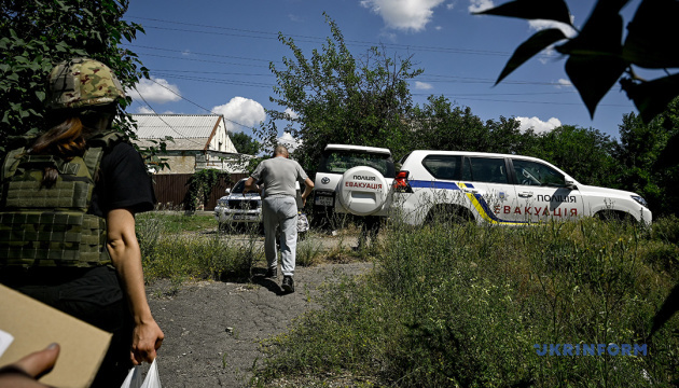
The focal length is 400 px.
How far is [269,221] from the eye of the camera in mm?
5289

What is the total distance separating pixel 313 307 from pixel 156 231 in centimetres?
328

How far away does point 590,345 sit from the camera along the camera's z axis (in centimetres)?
244

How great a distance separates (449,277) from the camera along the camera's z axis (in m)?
3.58

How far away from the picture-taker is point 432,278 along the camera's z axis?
3775 millimetres

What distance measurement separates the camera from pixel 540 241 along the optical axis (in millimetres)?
4043

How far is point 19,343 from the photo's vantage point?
0.74m

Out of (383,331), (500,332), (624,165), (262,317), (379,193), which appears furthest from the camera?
(624,165)

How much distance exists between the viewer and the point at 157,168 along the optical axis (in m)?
4.62

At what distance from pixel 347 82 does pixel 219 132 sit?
29.6 metres

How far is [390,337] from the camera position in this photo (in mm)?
2908

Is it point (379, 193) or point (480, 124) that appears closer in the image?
point (379, 193)

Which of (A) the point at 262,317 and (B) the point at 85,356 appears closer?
(B) the point at 85,356

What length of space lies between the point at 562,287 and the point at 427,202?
3.42 m

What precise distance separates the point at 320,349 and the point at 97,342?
92.7 inches

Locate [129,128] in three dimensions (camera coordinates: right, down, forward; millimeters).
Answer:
(-2315, -720, 4395)

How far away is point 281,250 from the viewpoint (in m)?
5.12

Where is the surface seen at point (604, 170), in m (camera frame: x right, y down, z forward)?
(11.04, -0.97, 16.61)

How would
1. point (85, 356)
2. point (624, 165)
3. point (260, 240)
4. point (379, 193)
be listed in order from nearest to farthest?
point (85, 356), point (379, 193), point (260, 240), point (624, 165)

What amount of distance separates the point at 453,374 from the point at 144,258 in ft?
15.0

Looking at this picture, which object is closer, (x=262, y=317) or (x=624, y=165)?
(x=262, y=317)

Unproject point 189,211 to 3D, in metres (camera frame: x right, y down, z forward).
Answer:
(-8.08, 0.96, 21.39)

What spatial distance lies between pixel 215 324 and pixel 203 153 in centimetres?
2572
